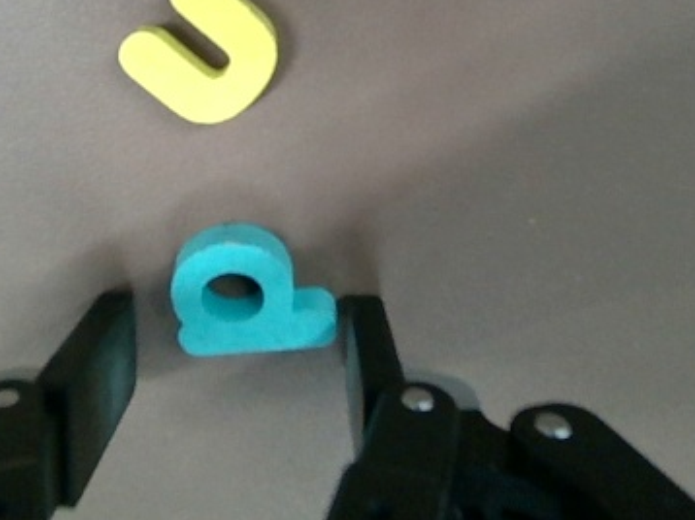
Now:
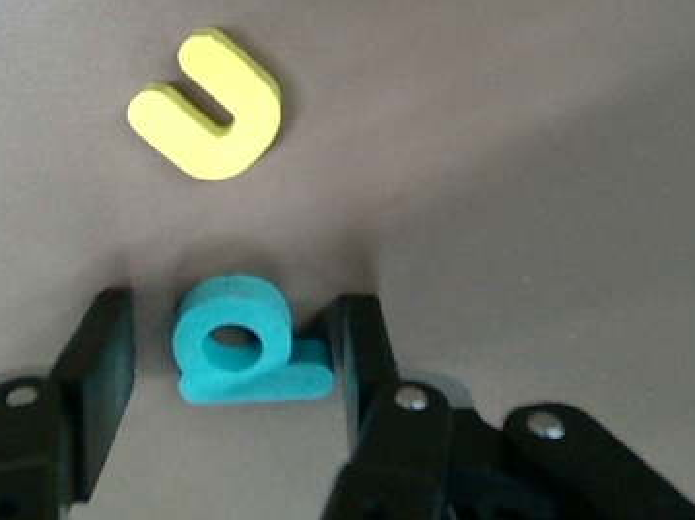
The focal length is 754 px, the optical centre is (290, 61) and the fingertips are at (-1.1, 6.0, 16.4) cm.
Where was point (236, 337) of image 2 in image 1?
[237, 287]
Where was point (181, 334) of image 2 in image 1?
[180, 285]
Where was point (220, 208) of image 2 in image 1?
[217, 154]
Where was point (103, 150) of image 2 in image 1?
[95, 97]
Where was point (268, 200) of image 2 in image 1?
[266, 146]
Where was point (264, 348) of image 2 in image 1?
[266, 297]
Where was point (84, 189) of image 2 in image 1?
[76, 139]
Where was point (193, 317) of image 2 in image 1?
[191, 266]
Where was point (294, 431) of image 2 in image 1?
[297, 383]
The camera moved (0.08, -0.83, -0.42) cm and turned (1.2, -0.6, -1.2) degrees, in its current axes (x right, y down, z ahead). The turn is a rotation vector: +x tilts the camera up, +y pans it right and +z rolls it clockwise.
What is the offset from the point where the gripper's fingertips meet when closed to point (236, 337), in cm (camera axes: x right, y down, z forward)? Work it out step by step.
Match in image 1: (237, 287)
Lens distortion: small
With the camera's turn undone = (237, 287) rotated by (-1.2, 0.6, 1.2) degrees = (240, 303)
Parallax in y = 303 − 337 = -34 px
Pixels from centre = 303 − 61 = 242 px
Depth = (focal length × move down − pixels from centre × move ahead) / parallax = (754 × (-0.83) − 242 × (-0.42)) / (-34) = (-625.82 − (-101.64)) / (-34) = -524.18 / (-34) = 15.4 cm
Right of the camera = (x − centre x) × depth / focal length = (236 − 290) × 15.4 / 754 = -1.1 cm
Down from the camera = (y − centre y) × depth / focal length = (337 − 61) × 15.4 / 754 = 5.6 cm
From the fingertips = (right, down, depth) − fingertips = (-1.1, 5.6, 15.4) − (-1.1, 6.0, 16.4) = (0.0, -0.4, -1.0) cm
Would the fingertips close on that exact spot? yes
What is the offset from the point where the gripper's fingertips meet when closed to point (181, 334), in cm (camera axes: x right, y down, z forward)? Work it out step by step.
Match in image 1: (180, 285)
Lens distortion: small
With the camera's turn undone = (180, 285) rotated by (-1.2, 0.6, 1.2) degrees = (183, 300)
Parallax in y = 300 − 334 = -34 px
Pixels from centre = 300 − 61 = 239 px
Depth = (focal length × move down − pixels from centre × move ahead) / parallax = (754 × (-0.83) − 239 × (-0.42)) / (-34) = (-625.82 − (-100.38)) / (-34) = -525.44 / (-34) = 15.5 cm
Right of the camera = (x − centre x) × depth / focal length = (181 − 290) × 15.5 / 754 = -2.2 cm
Down from the camera = (y − centre y) × depth / focal length = (334 − 61) × 15.5 / 754 = 5.6 cm
From the fingertips = (right, down, depth) − fingertips = (-2.2, 5.6, 15.5) − (-1.1, 6.0, 16.4) = (-1.1, -0.4, -0.9) cm
Would the fingertips close on that exact spot? yes
